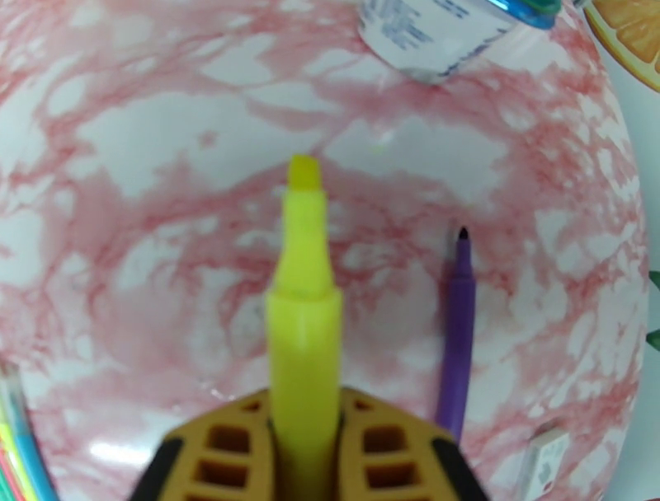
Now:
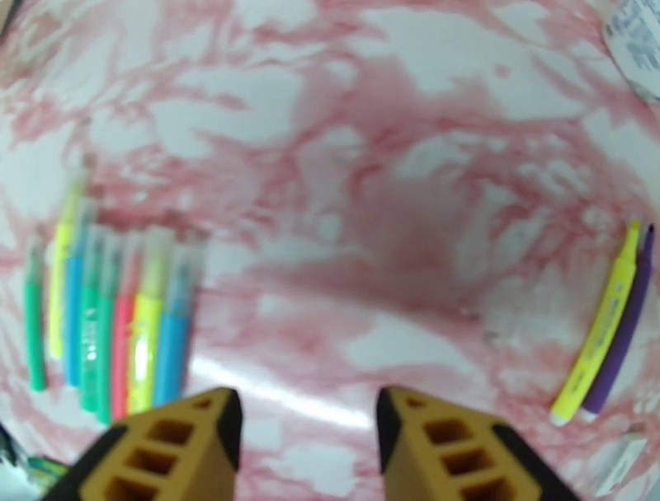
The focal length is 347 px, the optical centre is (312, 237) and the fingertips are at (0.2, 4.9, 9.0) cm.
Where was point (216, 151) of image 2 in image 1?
[4, 297]
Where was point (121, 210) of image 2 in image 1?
out of view
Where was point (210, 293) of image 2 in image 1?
[36, 413]
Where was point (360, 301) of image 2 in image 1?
[127, 405]
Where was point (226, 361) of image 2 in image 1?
[68, 464]
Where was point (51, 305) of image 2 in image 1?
out of view
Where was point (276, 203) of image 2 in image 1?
[47, 333]
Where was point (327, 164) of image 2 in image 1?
[69, 292]
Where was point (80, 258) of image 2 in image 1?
out of view
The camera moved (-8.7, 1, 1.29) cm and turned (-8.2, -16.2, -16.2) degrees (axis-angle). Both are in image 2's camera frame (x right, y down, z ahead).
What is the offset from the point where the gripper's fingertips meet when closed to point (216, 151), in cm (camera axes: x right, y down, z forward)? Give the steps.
In image 1: (4, 297)
Lens distortion: too large to triangulate
Depth ~ 16.4 cm
Right of the camera ~ -4.8 cm
Down from the camera ~ -4.3 cm
Offset = (right, down, depth) - fingertips = (-4.8, -4.3, 16.4) - (0.2, 4.9, 9.0) = (-5.0, -9.2, 7.4) cm
Between the fingers? no
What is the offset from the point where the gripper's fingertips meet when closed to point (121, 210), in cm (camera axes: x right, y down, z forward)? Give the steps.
In image 1: out of view, so can't triangulate
Depth ~ 17.4 cm
Right of the camera ~ -10.9 cm
Down from the camera ~ -1.5 cm
Offset = (right, down, depth) - fingertips = (-10.9, -1.5, 17.4) - (0.2, 4.9, 9.0) = (-11.1, -6.4, 8.4) cm
Between the fingers? no
